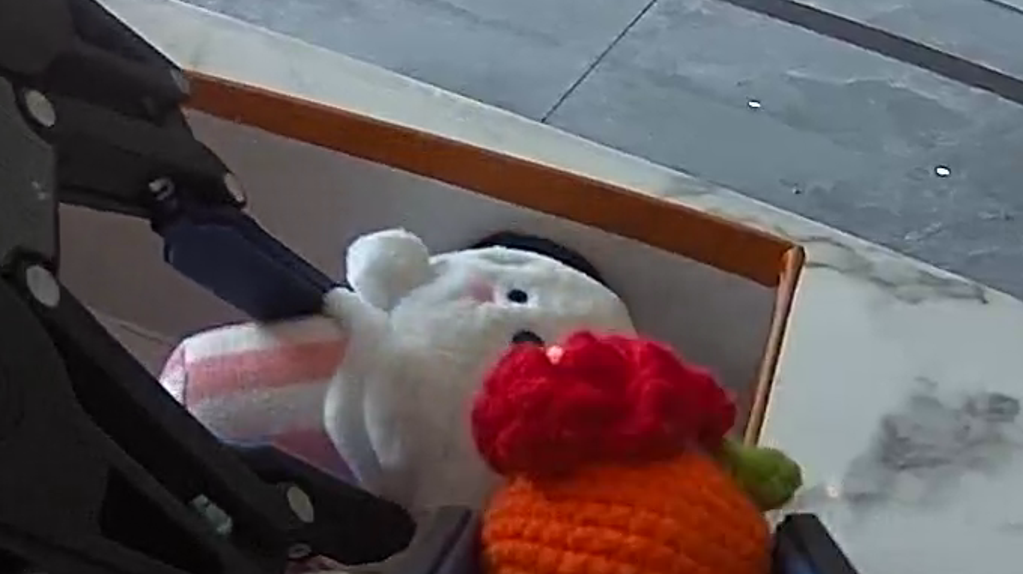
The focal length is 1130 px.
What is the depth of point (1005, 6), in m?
1.530
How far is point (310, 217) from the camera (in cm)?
30.3
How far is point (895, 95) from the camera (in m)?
1.313
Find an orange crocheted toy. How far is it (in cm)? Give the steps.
Pixel: (620, 531)
Endpoints: (481, 533), (763, 515)
Apparent size = √((763 - 481)² + (533 - 515)²) = 283 px
Actual size ≈ 3.4 cm
Depth = focal length × actual size / apparent size = 1130 × 3.4 / 283 = 13.6 cm
